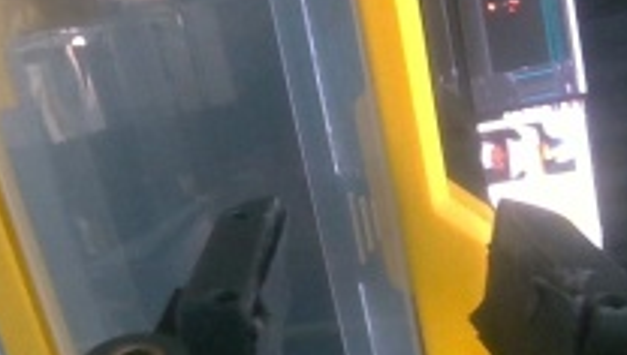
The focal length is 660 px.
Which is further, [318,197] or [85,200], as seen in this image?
[85,200]

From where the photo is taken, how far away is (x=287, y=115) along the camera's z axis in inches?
4.97

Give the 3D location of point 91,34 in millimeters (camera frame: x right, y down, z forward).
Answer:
(-43, -27, 128)

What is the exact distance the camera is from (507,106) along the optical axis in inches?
64.76

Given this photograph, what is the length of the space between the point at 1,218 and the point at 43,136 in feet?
0.069

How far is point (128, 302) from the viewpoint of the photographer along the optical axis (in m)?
0.143

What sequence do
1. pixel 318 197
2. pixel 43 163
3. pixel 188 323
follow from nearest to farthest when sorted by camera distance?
1. pixel 188 323
2. pixel 318 197
3. pixel 43 163

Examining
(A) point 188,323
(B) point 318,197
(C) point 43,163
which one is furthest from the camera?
(C) point 43,163

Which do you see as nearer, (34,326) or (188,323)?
(188,323)

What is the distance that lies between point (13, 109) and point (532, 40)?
1627 mm

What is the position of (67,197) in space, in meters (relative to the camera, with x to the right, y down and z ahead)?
(-0.052, 0.004, 0.138)

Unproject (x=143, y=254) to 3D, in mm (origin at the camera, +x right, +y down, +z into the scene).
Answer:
(-36, 16, 137)

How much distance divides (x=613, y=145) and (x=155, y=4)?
193.9 centimetres

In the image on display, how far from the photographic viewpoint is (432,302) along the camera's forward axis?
0.118m

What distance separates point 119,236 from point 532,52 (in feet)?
5.318

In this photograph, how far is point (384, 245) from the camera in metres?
0.116

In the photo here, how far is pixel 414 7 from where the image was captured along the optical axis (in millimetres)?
109

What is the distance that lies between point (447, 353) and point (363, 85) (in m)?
0.052

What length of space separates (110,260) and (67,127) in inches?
1.16

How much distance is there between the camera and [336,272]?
117mm

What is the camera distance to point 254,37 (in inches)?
4.86

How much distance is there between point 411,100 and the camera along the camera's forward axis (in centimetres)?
11.0
